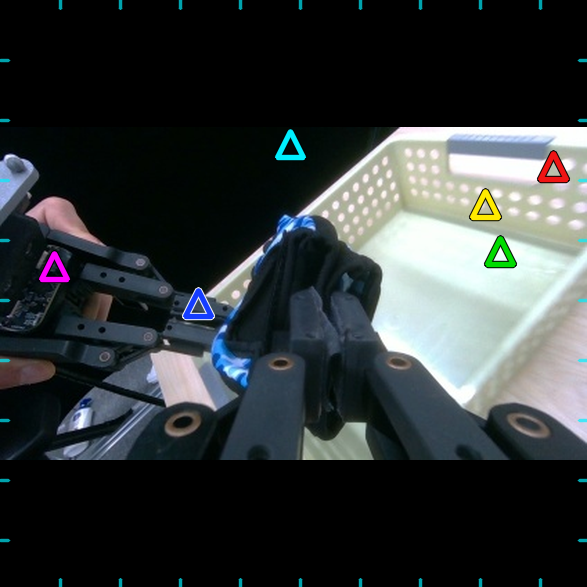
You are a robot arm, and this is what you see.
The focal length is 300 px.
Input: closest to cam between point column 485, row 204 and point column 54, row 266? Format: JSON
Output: {"value": "point column 54, row 266"}
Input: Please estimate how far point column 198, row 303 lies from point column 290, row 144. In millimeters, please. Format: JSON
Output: {"value_mm": 693}
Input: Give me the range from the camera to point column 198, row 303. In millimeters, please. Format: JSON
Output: {"value_mm": 188}
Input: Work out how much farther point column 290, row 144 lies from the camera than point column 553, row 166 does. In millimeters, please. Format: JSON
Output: {"value_mm": 545}
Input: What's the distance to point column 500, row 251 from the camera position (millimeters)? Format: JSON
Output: {"value_mm": 267}
